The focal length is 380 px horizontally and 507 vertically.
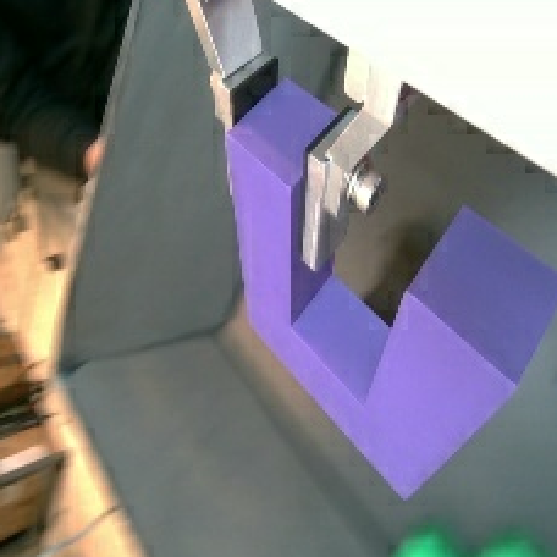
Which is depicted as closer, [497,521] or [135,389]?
[497,521]

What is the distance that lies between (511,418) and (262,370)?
0.933ft

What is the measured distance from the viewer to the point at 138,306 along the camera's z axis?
519 mm

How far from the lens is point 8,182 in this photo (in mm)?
1732

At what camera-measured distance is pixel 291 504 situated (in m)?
0.446

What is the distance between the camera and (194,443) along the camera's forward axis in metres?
0.482

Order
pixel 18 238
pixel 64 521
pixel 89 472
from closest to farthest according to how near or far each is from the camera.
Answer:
pixel 89 472 → pixel 64 521 → pixel 18 238

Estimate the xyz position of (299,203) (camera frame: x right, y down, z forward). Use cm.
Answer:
(0.7, -1.9, 12.9)

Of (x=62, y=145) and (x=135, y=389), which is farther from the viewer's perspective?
(x=62, y=145)

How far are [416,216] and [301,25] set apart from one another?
0.199 metres

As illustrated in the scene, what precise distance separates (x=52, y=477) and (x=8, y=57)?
2226mm

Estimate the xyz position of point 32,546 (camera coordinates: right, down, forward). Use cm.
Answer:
(-165.0, 135.0, 244.7)

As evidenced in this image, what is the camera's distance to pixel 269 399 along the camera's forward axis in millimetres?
506

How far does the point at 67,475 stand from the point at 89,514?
0.975 feet

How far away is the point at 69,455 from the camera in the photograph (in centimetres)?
235.5

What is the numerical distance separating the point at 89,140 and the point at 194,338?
0.573m

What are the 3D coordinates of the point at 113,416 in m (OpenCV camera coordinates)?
(-0.223, 0.140, 0.502)

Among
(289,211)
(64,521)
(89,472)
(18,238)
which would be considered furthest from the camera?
(18,238)

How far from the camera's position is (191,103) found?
438mm

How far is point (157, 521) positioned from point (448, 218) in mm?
412

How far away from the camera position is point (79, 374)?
1.744ft

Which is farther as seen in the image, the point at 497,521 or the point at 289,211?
the point at 497,521

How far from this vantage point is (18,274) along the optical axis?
114.51 inches
